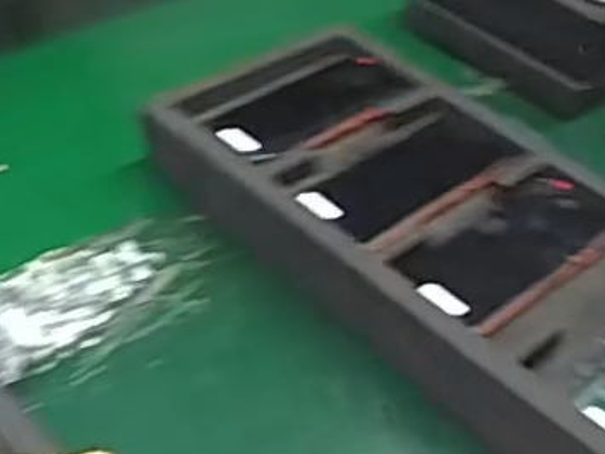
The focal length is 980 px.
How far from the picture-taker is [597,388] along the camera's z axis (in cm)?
59.9

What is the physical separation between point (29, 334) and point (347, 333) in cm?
21.4

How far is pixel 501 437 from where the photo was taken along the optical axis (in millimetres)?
594

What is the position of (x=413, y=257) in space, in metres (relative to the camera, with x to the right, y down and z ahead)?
(0.081, 0.023, 0.710)

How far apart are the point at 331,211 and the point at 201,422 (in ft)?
0.601

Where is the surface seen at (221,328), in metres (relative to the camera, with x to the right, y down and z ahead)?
(-0.056, 0.071, 0.689)

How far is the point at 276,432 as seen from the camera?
2.059ft

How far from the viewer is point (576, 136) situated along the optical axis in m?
0.901

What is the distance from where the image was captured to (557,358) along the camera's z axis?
0.623 m

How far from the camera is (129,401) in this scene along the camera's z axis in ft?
2.089

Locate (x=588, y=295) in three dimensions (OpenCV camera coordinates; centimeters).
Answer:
(19.6, 4.7, 66.1)

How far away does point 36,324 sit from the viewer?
0.683 m

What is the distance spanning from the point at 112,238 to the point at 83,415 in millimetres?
179

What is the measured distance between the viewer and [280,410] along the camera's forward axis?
0.638 metres

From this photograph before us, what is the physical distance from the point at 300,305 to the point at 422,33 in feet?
1.511

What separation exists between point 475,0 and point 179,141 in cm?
37.7

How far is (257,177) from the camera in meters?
0.720

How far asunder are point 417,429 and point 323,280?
0.122 metres
